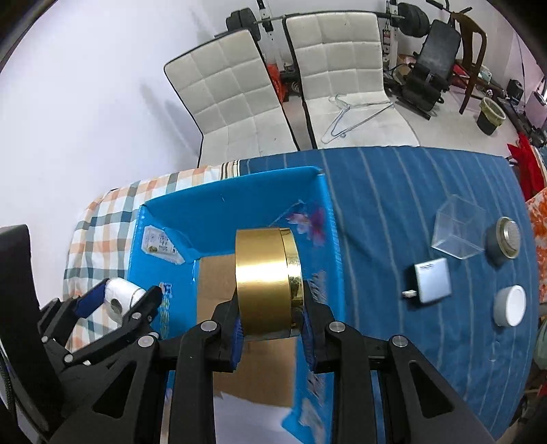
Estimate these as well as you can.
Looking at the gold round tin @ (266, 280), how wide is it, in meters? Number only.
0.031
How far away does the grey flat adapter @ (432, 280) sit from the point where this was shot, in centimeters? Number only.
20.9
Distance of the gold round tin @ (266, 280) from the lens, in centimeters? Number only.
9.4
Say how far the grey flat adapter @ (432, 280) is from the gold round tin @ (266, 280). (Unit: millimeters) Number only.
243
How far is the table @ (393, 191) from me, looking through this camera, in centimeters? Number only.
28.3
